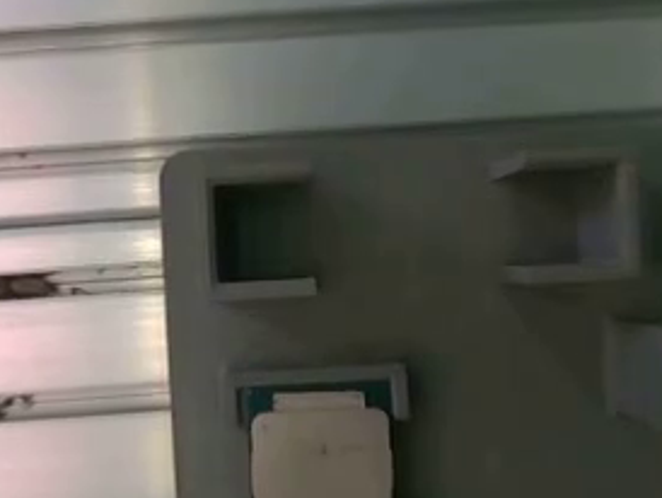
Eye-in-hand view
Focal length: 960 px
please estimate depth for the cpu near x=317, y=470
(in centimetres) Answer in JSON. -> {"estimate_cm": 29.4}
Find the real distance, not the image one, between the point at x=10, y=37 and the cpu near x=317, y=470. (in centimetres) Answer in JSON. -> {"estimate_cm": 17.2}
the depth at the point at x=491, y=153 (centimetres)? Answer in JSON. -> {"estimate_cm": 31.2}
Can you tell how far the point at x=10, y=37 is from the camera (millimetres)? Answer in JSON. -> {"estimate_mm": 311}
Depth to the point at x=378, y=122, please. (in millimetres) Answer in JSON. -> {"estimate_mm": 316}
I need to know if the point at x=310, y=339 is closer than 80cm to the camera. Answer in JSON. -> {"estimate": true}
